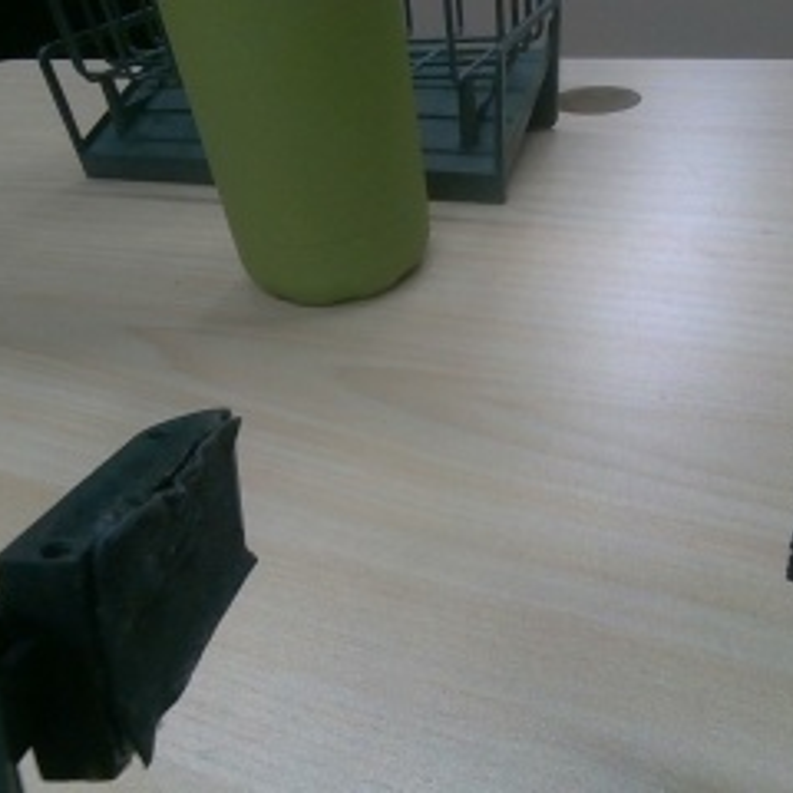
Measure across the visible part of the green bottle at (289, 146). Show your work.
True span ≈ 6.6 cm
Edge pixels: (210, 157), (416, 129)
Span in pixels = √((416 − 210)² + (157 − 129)²) = 208 px
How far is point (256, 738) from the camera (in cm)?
13.2
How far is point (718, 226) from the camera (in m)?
0.274
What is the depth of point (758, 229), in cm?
27.0
